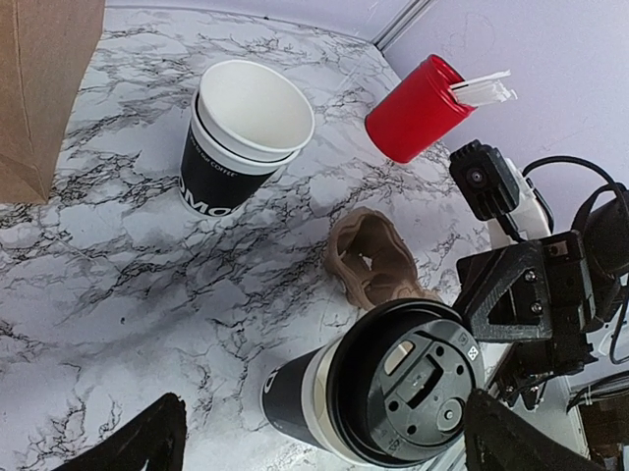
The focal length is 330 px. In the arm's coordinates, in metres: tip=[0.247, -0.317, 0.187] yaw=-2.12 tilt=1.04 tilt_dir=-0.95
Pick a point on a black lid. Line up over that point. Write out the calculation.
Black lid: at (398, 417)
Where the gripper would land: (198, 402)
Offset right in the picture ≈ 0.054 m
Offset up in the picture ≈ -0.004 m
Picture right, in the arm's axes = (cos(yaw), sin(yaw)) = (cos(-2.12), sin(-2.12)) = (-0.522, -0.853)
Picture up, in the arm's axes = (-sin(yaw), cos(yaw)) = (0.853, -0.522)
Move = offset right · picture right + offset up · picture up = 0.054 · (-0.522, -0.853) + (-0.004) · (0.853, -0.522) = (-0.032, -0.044) m
New position = tip + move = (0.247, -0.317) + (-0.032, -0.044) = (0.215, -0.361) m
Length of the move = √((-0.032)² + (-0.044)²) = 0.054 m
Lined up before moving (within 0.02 m)? 0.054 ≥ 0.02, so no
